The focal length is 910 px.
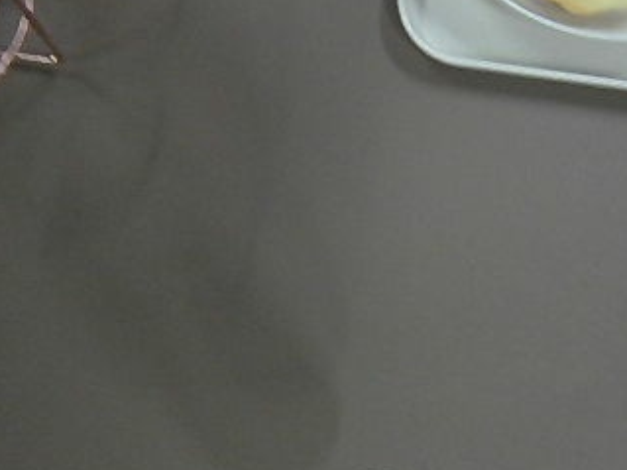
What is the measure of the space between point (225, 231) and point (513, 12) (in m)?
0.180

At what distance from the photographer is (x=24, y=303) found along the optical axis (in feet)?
1.437

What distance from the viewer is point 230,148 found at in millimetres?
449

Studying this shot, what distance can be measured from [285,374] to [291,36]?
167mm

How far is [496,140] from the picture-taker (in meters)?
0.451

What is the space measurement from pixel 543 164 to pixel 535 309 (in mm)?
72

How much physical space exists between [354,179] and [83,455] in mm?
183

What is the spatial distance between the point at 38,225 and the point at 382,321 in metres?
0.172

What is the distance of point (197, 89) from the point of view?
0.453m

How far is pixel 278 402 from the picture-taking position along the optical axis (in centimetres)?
43.4

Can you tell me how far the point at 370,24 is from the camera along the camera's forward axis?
0.458 m

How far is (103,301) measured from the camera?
17.27 inches

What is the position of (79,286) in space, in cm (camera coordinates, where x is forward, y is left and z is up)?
(43.9, 11.1, -2.4)

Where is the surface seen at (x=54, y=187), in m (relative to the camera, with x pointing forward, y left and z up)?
(0.445, 0.125, 0.023)

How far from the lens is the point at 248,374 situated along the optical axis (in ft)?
1.428

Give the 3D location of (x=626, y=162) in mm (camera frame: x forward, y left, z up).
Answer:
(451, -155, 36)

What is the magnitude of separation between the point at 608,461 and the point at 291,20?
0.866ft

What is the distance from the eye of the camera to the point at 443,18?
45.5cm
